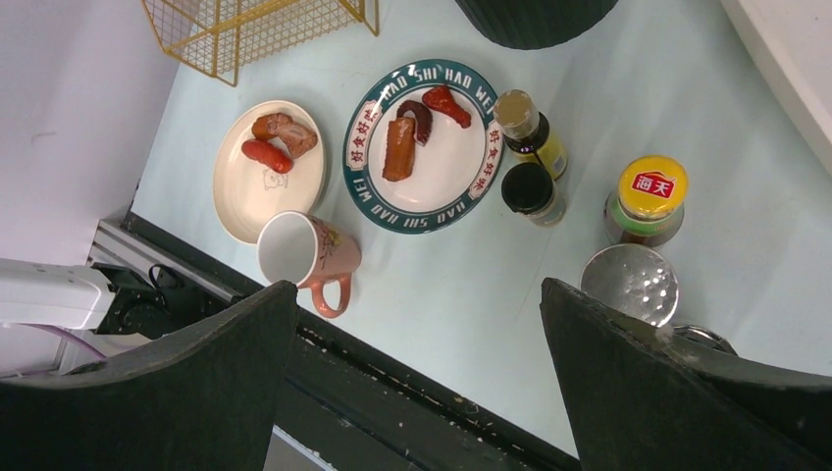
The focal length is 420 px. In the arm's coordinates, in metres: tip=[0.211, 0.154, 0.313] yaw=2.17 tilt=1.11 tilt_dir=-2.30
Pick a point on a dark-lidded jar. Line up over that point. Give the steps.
Dark-lidded jar: at (533, 196)
Going straight down, the gripper lands at: (551, 300)
Gap right in the picture ~ 0.007 m, ignoring height (the point only appears left of the landing spot because of the viewpoint)
Gap up in the picture ~ 0.079 m
Picture right, in the arm's axes = (cos(yaw), sin(yaw)) = (cos(2.17), sin(2.17)) = (-0.564, 0.826)
Picture up, in the arm's axes = (-sin(yaw), cos(yaw)) = (-0.826, -0.564)
Move = gap right * picture right + gap up * picture up = 0.007 * (-0.564, 0.826) + 0.079 * (-0.826, -0.564) = (-0.069, -0.039) m
Target = tip + move = (0.211, 0.154) + (-0.069, -0.039) = (0.142, 0.115) m
Length of the move = sqrt((-0.069)**2 + (-0.039)**2) = 0.079 m
Already lined up (within 0.02 m)? 0.079 >= 0.02, so no
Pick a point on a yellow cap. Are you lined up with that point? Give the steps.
Yellow cap: at (653, 177)
Going straight down, the gripper lands at: (551, 300)
Gap right in the picture ~ 0.085 m
Gap up in the picture ~ 0.059 m
Picture right, in the arm's axes = (cos(yaw), sin(yaw)) = (cos(2.17), sin(2.17)) = (-0.564, 0.826)
Picture up, in the arm's axes = (-sin(yaw), cos(yaw)) = (-0.826, -0.564)
Move = gap right * picture right + gap up * picture up = 0.085 * (-0.564, 0.826) + 0.059 * (-0.826, -0.564) = (-0.097, 0.037) m
Target = tip + move = (0.211, 0.154) + (-0.097, 0.037) = (0.114, 0.191) m
Length of the move = sqrt((-0.097)**2 + 0.037**2) = 0.104 m
Lined up (within 0.02 m)? 0.104 >= 0.02, so no
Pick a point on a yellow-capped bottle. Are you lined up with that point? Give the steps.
Yellow-capped bottle: at (533, 141)
Going straight down, the gripper lands at: (551, 300)
Gap right in the picture ~ 0.010 m, ignoring height (the point only appears left of the landing spot because of the viewpoint)
Gap up in the picture ~ 0.120 m
Picture right, in the arm's axes = (cos(yaw), sin(yaw)) = (cos(2.17), sin(2.17)) = (-0.564, 0.826)
Picture up, in the arm's axes = (-sin(yaw), cos(yaw)) = (-0.826, -0.564)
Move = gap right * picture right + gap up * picture up = 0.010 * (-0.564, 0.826) + 0.120 * (-0.826, -0.564) = (-0.105, -0.059) m
Target = tip + move = (0.211, 0.154) + (-0.105, -0.059) = (0.106, 0.095) m
Length of the move = sqrt((-0.105)**2 + (-0.059)**2) = 0.120 m
Lined up (within 0.02 m)? 0.120 >= 0.02, so no
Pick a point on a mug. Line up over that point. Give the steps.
Mug: at (292, 254)
Going straight down, the gripper lands at: (551, 300)
Gap right in the picture ~ -0.259 m
Gap up in the picture ~ 0.051 m
Picture right, in the arm's axes = (cos(yaw), sin(yaw)) = (cos(2.17), sin(2.17)) = (-0.564, 0.826)
Picture up, in the arm's axes = (-sin(yaw), cos(yaw)) = (-0.826, -0.564)
Move = gap right * picture right + gap up * picture up = -0.259 * (-0.564, 0.826) + 0.051 * (-0.826, -0.564) = (0.104, -0.243) m
Target = tip + move = (0.211, 0.154) + (0.104, -0.243) = (0.315, -0.089) m
Length of the move = sqrt(0.104**2 + (-0.243)**2) = 0.264 m
Already lined up (within 0.02 m)? 0.264 >= 0.02, so no
